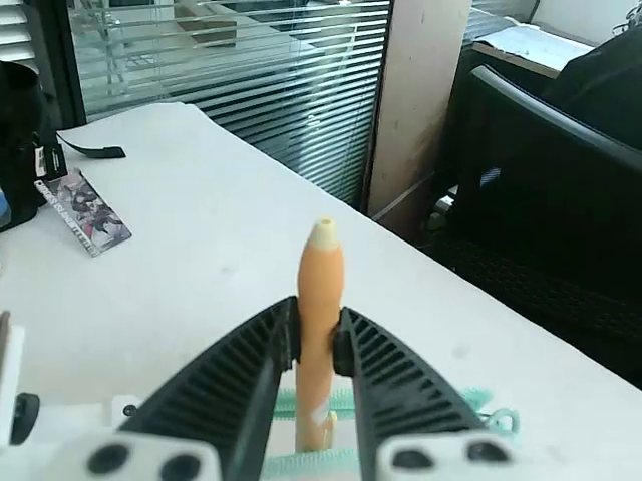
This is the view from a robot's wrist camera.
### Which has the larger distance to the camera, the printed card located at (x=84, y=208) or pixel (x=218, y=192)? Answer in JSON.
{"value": "pixel (x=218, y=192)"}

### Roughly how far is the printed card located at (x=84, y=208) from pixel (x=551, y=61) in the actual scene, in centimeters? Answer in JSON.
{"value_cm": 131.8}

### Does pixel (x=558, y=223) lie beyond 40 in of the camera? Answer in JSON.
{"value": false}

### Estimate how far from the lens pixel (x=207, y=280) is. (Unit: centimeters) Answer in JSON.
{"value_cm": 47.9}

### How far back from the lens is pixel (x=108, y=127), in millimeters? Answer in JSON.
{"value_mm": 684}

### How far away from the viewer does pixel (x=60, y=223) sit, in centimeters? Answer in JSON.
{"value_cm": 50.9}

